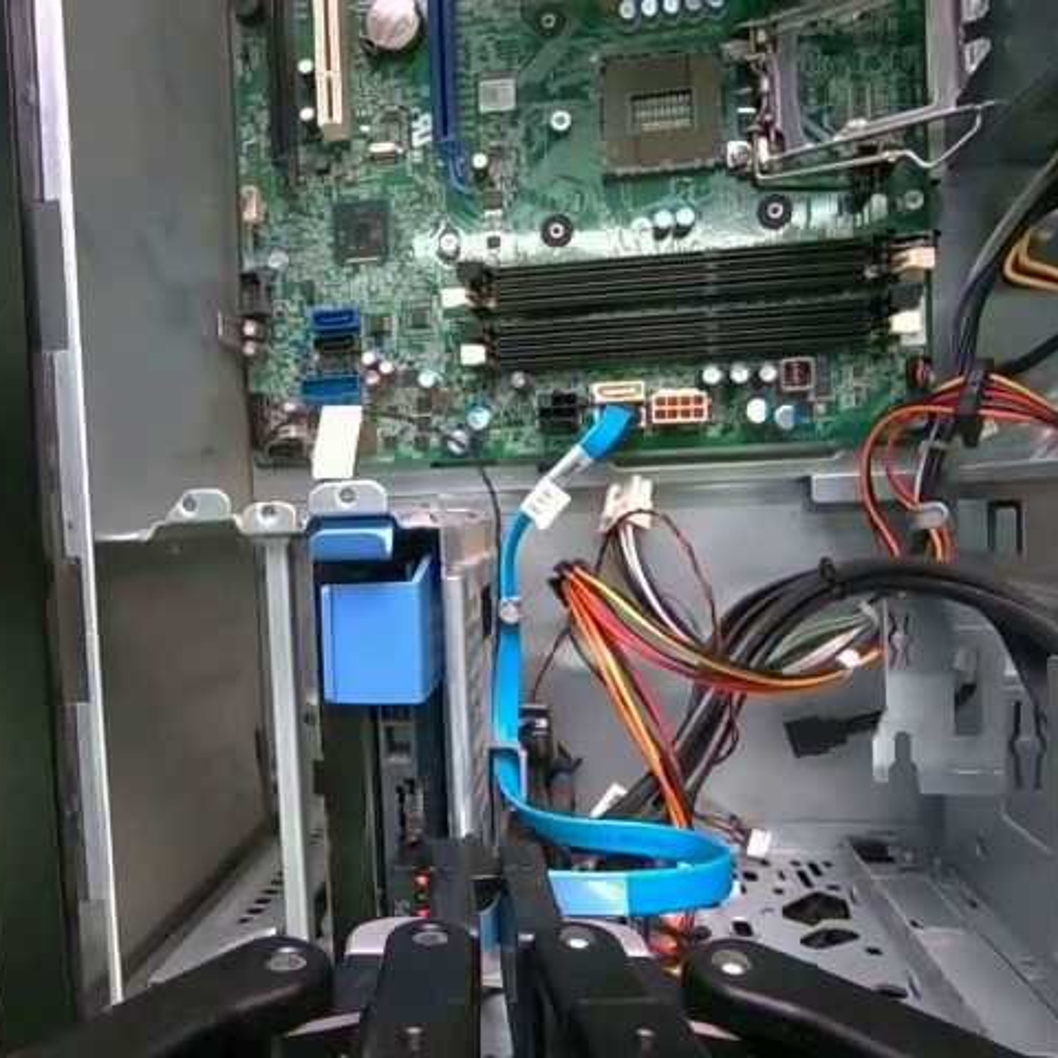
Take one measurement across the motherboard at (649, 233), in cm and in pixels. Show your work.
Actual span ≈ 24.0 cm
Edge pixels: (243, 233), (931, 233)
Span in the image = 931 - 243 = 688 px
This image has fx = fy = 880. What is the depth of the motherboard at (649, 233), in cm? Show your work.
Depth = focal length · actual span / span in the image = 880 · 24.0 / 688 = 30.7 cm
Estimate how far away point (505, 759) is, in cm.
25.3
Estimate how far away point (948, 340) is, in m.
0.292
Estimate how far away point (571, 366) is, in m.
0.310
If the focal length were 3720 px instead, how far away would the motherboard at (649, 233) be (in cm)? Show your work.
Depth = focal length · actual span / span in the image = 3720 · 24.0 / 688 = 129.8 cm
